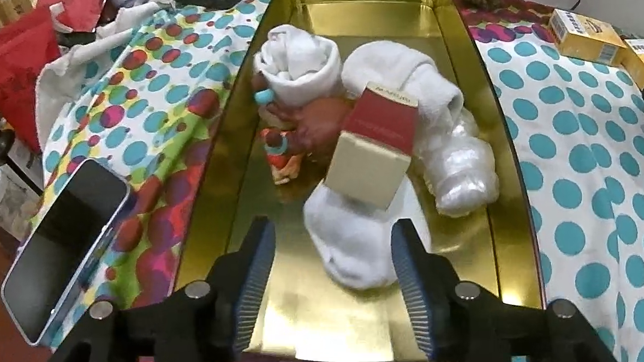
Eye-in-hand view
**Which half of the photo could you skip when looking for the phone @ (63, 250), left or right?**
Right

**Which way should the phone slide to get closer to the centre of the photo, right or left?**
Right

